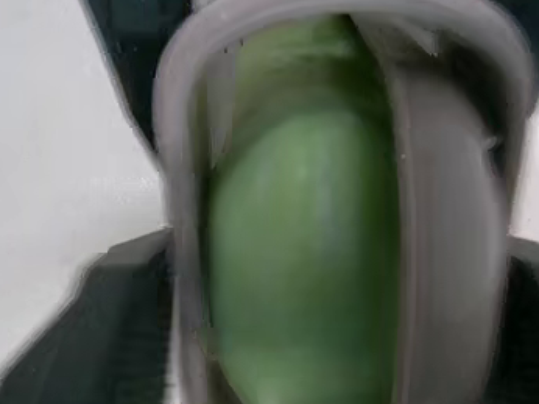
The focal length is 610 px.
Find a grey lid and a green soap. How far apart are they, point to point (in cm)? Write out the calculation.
Grey lid: pixel (460, 117), depth ≈ 6.8 cm
Green soap: pixel (304, 194), depth ≈ 6.7 cm
Difference across the image ≈ 2.0 cm
Depth difference = 6.8 - 6.7 = 0.1 cm
Straight-line distance = √(difference across the image² + depth difference²) = √(2.0² + 0.1²) = 2.0 cm
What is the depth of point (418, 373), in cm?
6.5
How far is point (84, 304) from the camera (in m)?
0.071
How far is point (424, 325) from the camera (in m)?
0.064
